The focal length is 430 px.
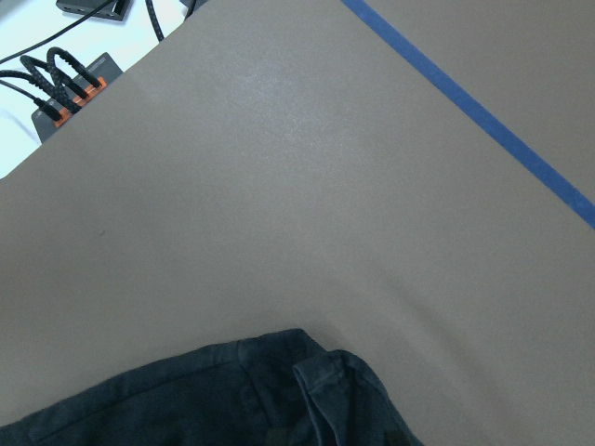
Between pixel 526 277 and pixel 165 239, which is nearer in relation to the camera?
pixel 526 277

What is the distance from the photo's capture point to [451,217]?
23.9cm

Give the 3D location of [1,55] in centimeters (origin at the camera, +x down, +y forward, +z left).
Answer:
(-16.5, 42.3, 29.5)

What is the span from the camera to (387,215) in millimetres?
245

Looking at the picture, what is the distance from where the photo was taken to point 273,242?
0.251m

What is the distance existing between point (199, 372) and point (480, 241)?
17.0 cm

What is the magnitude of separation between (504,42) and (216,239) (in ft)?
0.684

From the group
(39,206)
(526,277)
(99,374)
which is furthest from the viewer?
(39,206)

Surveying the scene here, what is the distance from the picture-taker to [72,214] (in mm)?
274

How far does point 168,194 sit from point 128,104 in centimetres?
7.1

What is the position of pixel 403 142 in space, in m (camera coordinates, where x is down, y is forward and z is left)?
(-0.046, 0.252, -0.061)

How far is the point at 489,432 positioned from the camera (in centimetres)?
21.4

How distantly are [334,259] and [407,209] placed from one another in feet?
0.165

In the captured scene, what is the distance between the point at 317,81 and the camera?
0.269m

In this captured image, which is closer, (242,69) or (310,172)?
(310,172)

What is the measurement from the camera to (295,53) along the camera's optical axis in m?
0.276

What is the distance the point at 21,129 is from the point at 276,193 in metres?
0.281

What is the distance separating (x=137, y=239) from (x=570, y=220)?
24.7 cm

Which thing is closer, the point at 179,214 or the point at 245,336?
the point at 245,336

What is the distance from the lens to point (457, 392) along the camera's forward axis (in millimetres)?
220

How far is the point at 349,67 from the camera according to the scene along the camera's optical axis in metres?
0.268

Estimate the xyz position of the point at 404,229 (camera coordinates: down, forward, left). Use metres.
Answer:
(0.005, 0.241, -0.060)

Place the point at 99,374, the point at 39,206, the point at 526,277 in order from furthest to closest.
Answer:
the point at 39,206
the point at 99,374
the point at 526,277
